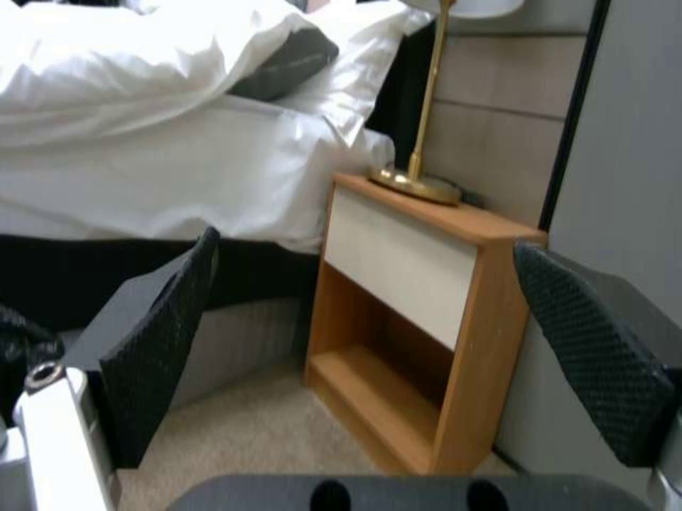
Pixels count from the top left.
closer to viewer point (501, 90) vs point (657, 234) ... Point (657, 234)
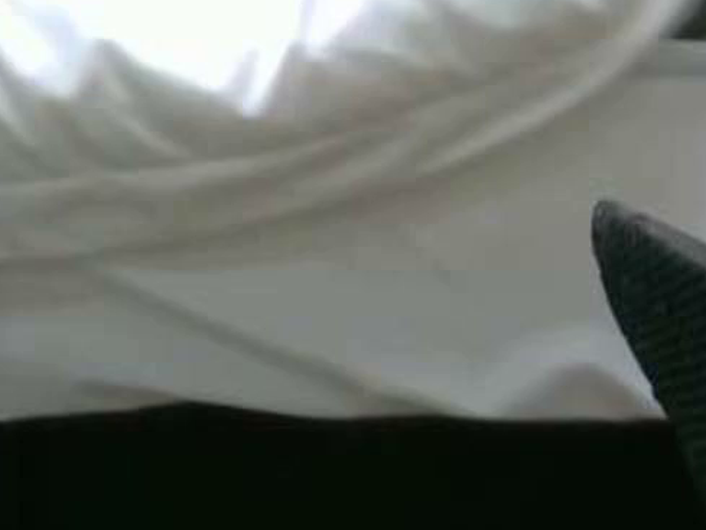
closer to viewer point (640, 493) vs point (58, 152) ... Point (58, 152)
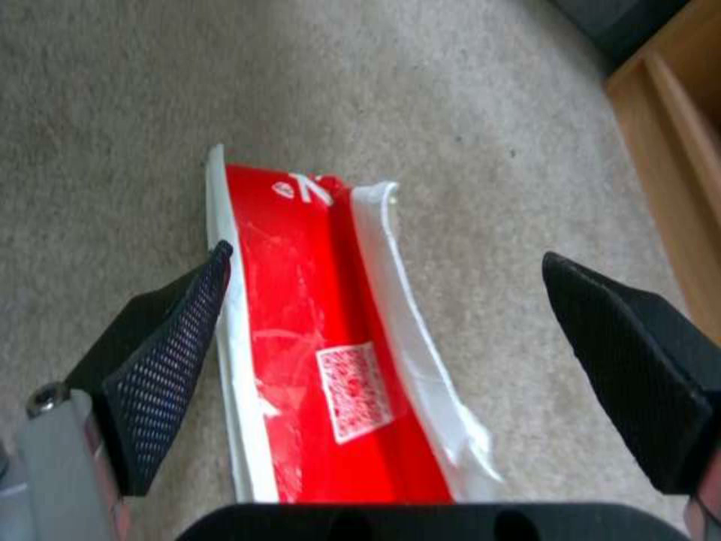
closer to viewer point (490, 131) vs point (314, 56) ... Point (314, 56)
